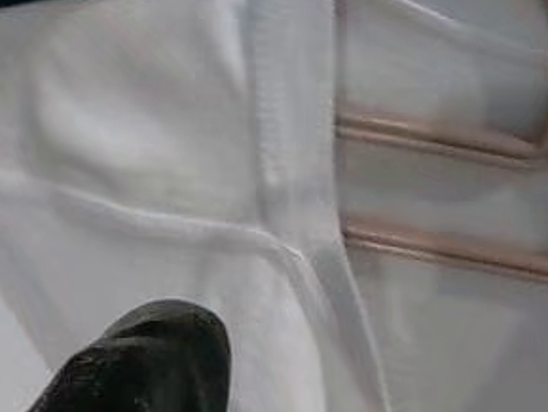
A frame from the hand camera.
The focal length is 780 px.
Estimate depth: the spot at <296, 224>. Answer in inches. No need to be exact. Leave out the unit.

8

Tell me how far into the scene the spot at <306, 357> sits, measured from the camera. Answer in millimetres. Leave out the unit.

241

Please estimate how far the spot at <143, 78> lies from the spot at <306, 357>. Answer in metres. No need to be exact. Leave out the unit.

0.10

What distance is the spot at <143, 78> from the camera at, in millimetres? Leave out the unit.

205

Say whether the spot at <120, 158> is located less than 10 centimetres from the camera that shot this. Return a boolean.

False

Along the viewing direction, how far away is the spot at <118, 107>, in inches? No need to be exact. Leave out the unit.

8

